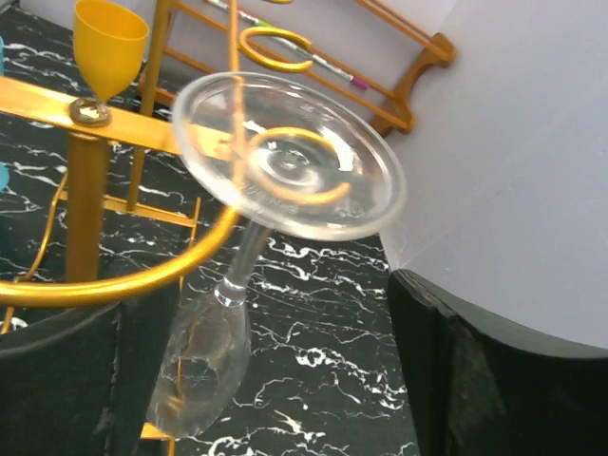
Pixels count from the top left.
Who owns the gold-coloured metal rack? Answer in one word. Unknown
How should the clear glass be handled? Gently, by its stem
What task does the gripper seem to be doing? Hanging or removing a wine glass
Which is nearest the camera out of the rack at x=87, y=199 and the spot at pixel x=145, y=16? rack at x=87, y=199
